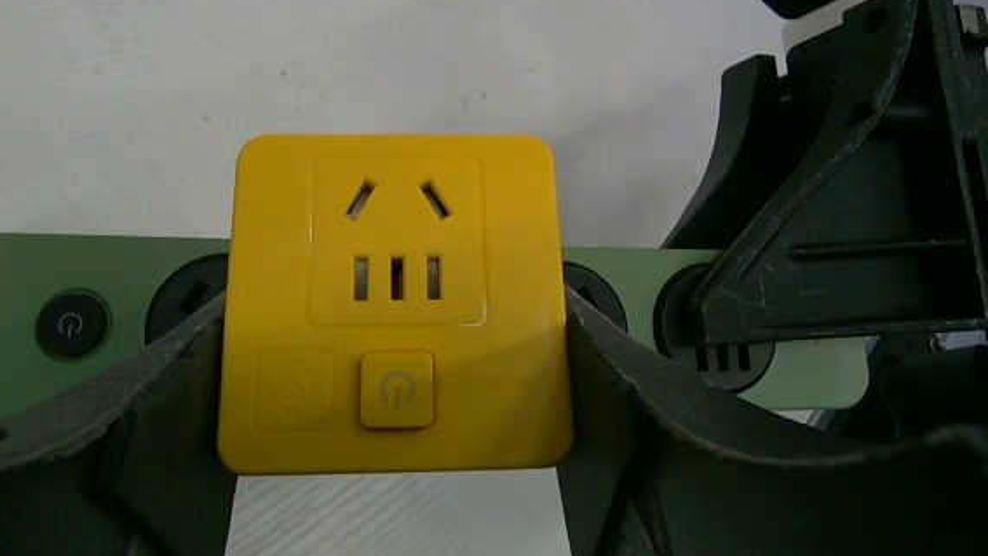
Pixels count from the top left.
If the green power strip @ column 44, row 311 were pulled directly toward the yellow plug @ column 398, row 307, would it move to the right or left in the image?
Right
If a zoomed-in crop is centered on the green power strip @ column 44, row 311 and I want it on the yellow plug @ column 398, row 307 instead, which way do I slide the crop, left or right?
Right
